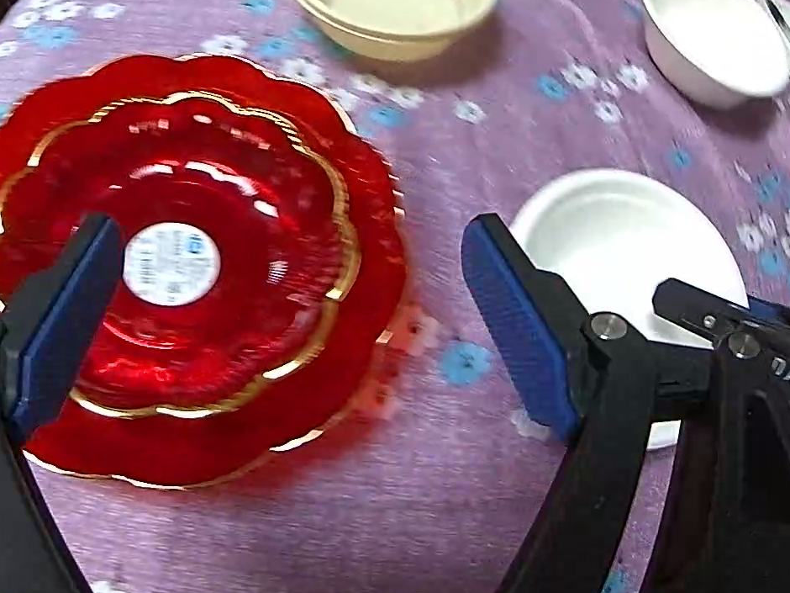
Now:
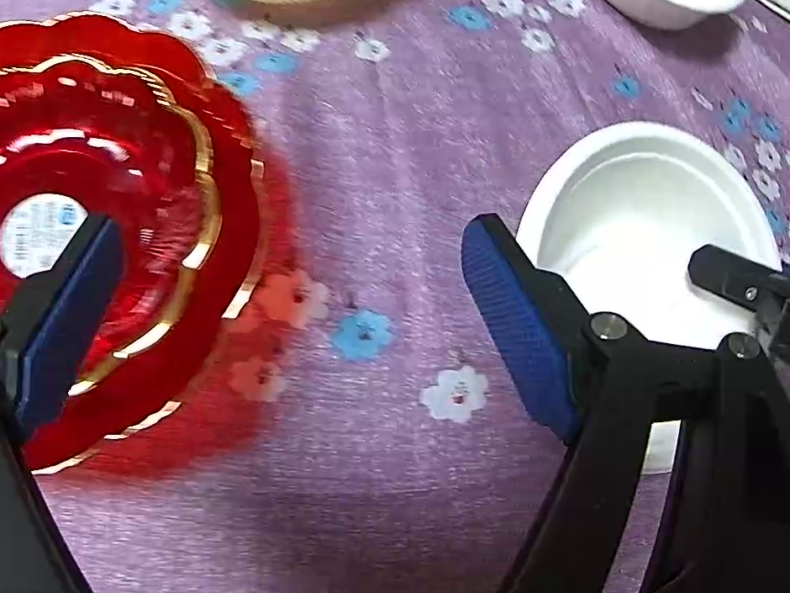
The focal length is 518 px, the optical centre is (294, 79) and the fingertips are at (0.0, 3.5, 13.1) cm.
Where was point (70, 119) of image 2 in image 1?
[196, 152]
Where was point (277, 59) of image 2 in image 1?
[386, 113]
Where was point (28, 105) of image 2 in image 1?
[154, 135]
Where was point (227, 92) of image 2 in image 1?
[364, 145]
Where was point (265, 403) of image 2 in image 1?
[382, 420]
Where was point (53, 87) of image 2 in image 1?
[181, 120]
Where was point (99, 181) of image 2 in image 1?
[228, 215]
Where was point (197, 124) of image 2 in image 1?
[333, 171]
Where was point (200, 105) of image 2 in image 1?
[333, 153]
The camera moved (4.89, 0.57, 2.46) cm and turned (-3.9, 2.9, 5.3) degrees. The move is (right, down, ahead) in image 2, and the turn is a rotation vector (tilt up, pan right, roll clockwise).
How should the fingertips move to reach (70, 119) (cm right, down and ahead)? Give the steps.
In image 1: (196, 152)
Lens distortion: too large to triangulate
Depth by eye ~ 23.4 cm
Right of the camera ~ -10.9 cm
Down from the camera ~ 1.9 cm
From the fingertips = (right, down, depth) - fingertips = (-10.9, 1.9, 23.4) - (0.0, 3.5, 13.1) = (-10.9, -1.6, 10.3) cm
Between the fingers? no
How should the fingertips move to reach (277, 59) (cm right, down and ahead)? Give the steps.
In image 1: (386, 113)
Lens distortion: small
Corrected for the turn = (386, 113) rotated by (3.9, -2.9, -5.3) degrees = (360, 70)
Disparity in x = 360 - 277 = 83 px
Pixels from centre = 360 - 294 = 66 px
Depth = (focal length * move right - pixels from centre * move ahead) / disparity = (518 * 4.89 - 66 * 2.46) / 83 = (2533.02 - 162.36) / 83 = 2370.66 / 83 = 28.6 cm
Right of the camera = (x - centre x) * depth / focal length = (277 - 294) * 28.6 / 518 = -0.9 cm
Down from the camera = (y - centre y) * depth / focal length = (59 - 79) * 28.6 / 518 = -1.1 cm
From the fingertips = (right, down, depth) - fingertips = (-0.9, -1.1, 28.6) - (0.0, 3.5, 13.1) = (-0.9, -4.6, 15.5) cm
Between the fingers? no
